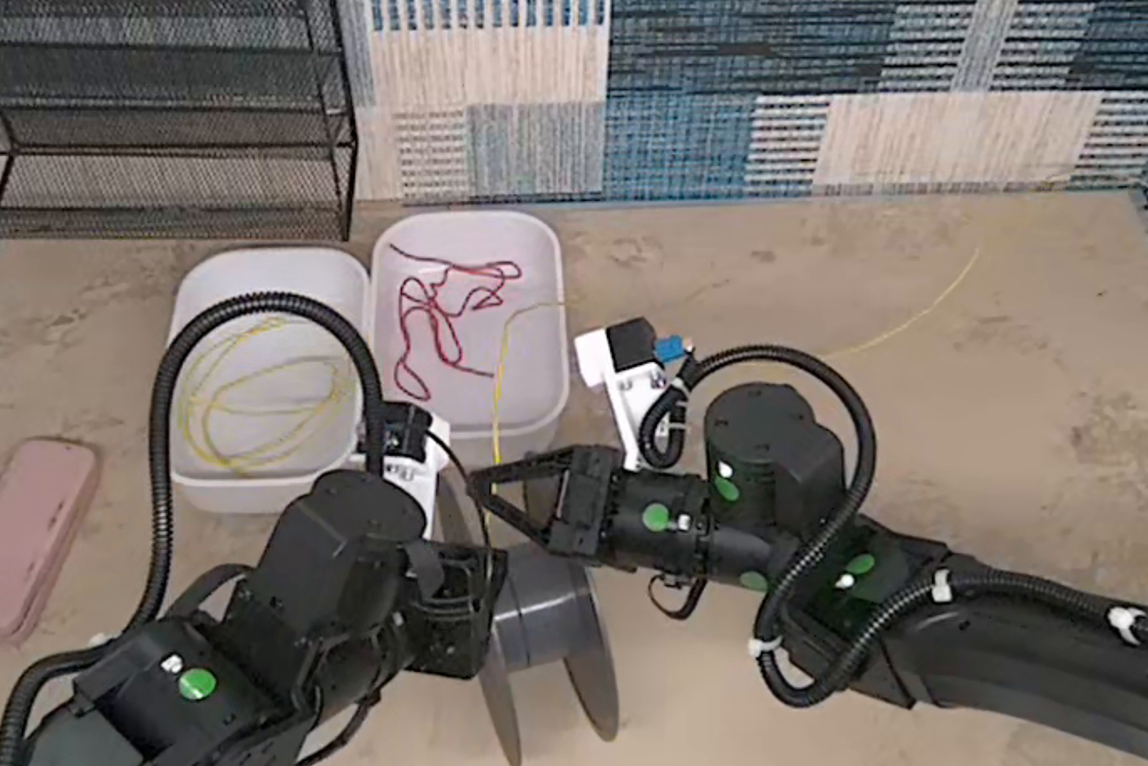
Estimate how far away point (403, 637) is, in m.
0.651
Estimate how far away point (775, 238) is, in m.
1.224
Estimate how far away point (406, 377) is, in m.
1.096
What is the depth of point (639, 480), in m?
0.728
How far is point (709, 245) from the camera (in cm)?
122.1
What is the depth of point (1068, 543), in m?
1.009
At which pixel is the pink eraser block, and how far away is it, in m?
(4, 574), 0.955 m
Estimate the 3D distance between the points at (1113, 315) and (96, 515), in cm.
90.7
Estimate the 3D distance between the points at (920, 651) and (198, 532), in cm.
59.8
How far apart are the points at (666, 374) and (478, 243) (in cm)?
41.0
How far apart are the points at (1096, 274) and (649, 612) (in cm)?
69.1
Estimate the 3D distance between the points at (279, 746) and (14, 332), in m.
0.712
